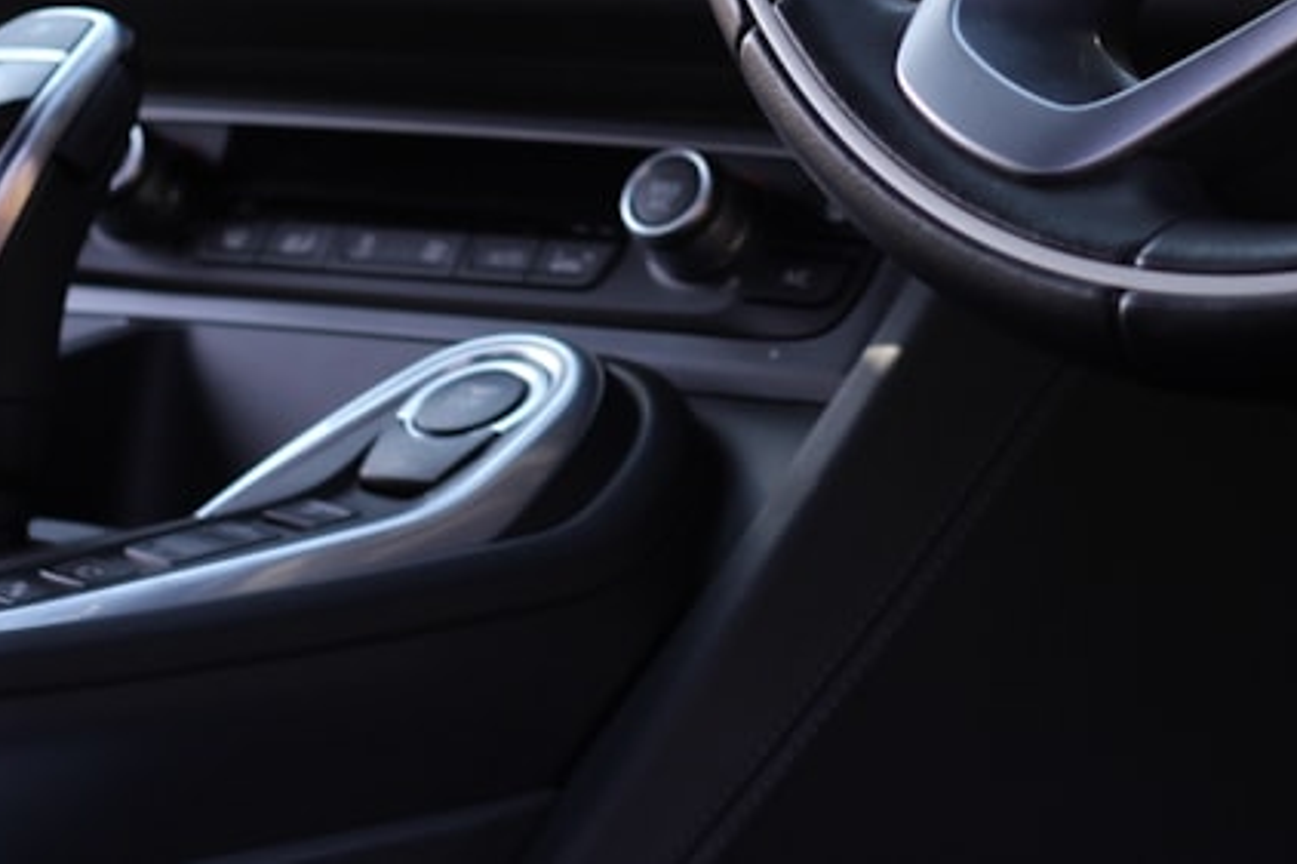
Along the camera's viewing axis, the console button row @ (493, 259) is 121 centimeters out.
